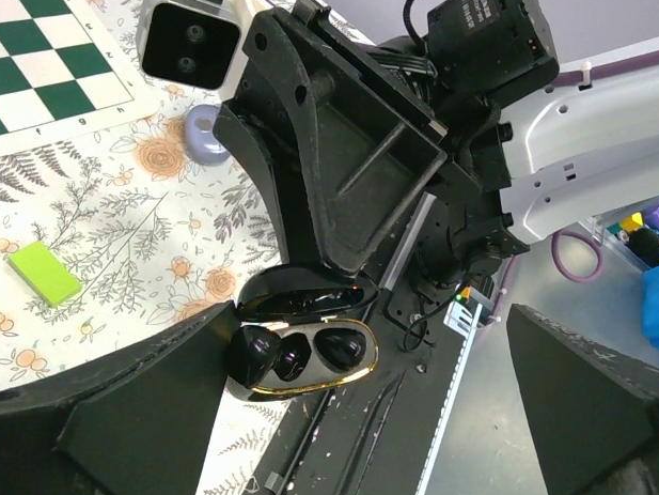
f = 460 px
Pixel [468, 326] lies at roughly 21.3 in from the camera.
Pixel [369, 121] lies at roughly 7.9 in from the camera.
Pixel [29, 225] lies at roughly 15.9 in from the camera.
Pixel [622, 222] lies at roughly 29.0 in from the camera.
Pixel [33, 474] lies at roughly 2.6 in from the camera.
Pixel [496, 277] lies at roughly 23.5 in from the camera.
